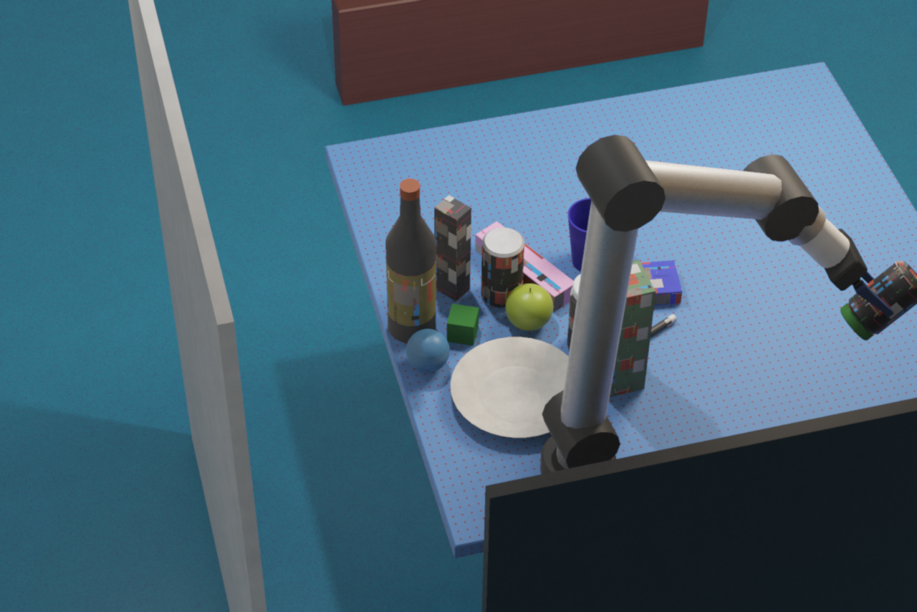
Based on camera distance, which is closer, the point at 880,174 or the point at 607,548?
the point at 607,548

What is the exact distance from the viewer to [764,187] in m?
2.603

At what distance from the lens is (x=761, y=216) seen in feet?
8.631

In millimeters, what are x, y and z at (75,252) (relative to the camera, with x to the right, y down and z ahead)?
(-824, -115, 4135)

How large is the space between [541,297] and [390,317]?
0.236m

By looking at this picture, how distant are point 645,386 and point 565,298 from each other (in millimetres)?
207

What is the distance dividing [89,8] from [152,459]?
4.754ft

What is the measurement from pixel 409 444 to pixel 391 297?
0.883m

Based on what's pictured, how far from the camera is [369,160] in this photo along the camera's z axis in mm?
3285

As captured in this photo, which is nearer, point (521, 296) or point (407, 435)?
point (521, 296)

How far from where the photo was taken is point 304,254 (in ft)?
13.568

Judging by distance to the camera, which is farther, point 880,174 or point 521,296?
point 880,174

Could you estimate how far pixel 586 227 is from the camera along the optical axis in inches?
122.38

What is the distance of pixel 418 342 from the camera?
2.912 meters

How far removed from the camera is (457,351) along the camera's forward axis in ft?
9.790

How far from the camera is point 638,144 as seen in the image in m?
3.319

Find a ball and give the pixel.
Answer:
(428, 350)

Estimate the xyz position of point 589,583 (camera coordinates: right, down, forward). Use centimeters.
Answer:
(17.3, 36.5, 252.6)

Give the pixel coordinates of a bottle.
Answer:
(410, 268)
